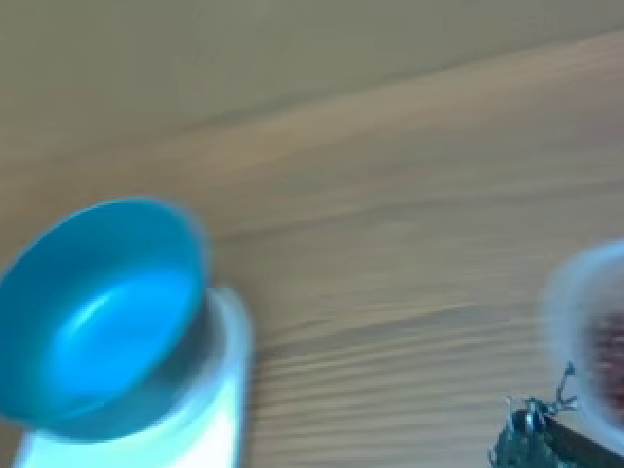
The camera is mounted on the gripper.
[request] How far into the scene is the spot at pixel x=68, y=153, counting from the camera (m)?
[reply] 0.728 metres
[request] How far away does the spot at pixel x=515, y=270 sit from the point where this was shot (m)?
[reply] 0.464 metres
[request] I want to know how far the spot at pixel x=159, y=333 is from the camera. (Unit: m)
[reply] 0.458 metres
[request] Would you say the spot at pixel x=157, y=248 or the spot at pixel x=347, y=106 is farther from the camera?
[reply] the spot at pixel x=347, y=106
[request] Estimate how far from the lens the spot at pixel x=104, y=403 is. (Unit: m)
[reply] 0.354 metres
